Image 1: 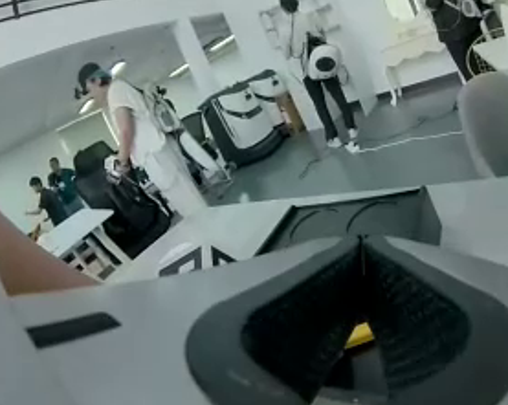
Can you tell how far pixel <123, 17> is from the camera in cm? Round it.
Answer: about 319 cm
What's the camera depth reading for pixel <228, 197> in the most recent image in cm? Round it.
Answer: about 339 cm
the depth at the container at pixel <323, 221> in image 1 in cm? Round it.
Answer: about 46 cm
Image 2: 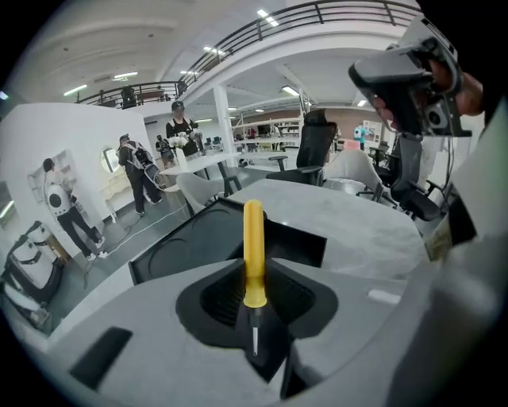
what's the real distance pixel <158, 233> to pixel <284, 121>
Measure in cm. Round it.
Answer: about 306 cm
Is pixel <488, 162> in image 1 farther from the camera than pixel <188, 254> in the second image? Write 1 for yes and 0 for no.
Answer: 1
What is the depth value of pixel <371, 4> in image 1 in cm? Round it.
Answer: about 263 cm
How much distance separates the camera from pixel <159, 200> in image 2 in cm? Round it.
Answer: about 239 cm
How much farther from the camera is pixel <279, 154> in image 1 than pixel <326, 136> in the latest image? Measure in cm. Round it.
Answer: 274 cm
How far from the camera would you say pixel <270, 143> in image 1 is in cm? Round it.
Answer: about 390 cm
